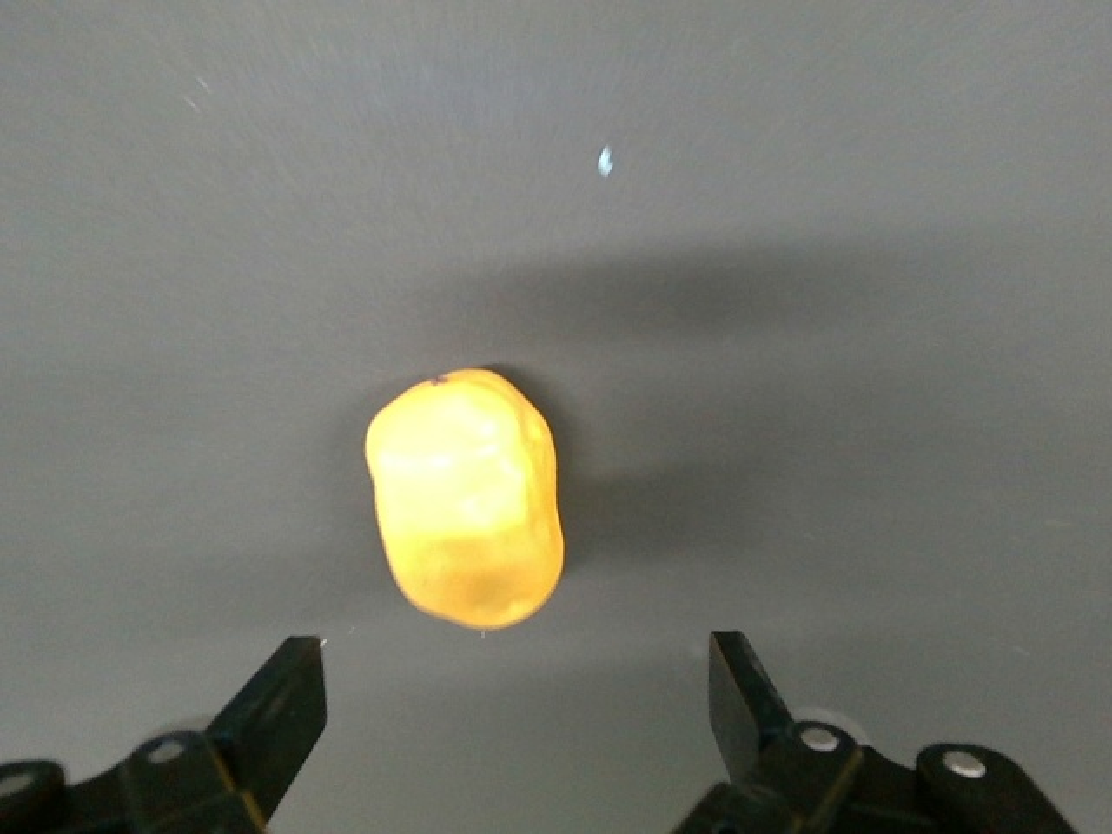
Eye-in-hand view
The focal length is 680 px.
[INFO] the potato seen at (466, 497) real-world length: 88 mm.
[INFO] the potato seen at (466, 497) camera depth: 213 mm.
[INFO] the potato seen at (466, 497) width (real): 61 mm.
